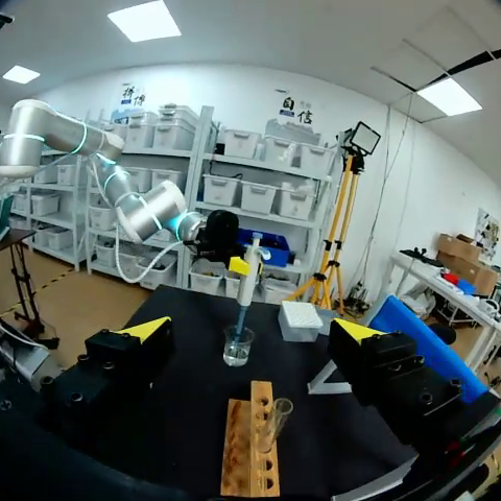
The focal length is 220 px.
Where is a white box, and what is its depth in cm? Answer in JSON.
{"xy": [221, 192], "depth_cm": 174.5}
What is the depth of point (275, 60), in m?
1.740
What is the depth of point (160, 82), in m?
1.952
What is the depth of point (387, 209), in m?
2.336
